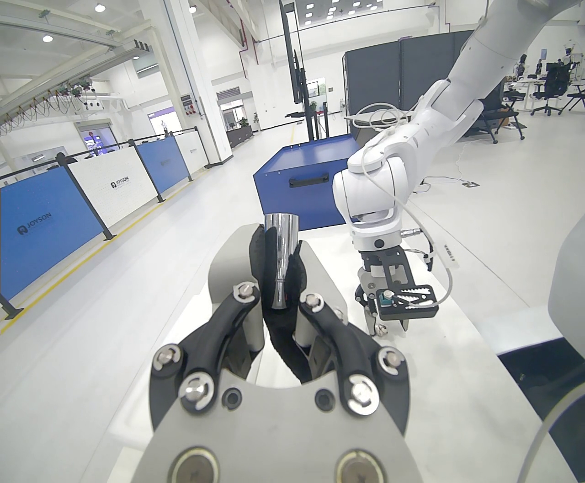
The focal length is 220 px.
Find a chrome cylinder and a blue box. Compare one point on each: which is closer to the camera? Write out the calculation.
Chrome cylinder: pixel (285, 223), depth ≈ 11.1 cm
Blue box: pixel (295, 181), depth ≈ 77.3 cm
Compare the depths: 11.1 < 77.3
Closer: chrome cylinder
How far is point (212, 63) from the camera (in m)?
5.972
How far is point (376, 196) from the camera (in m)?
0.311
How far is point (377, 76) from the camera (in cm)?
328.9
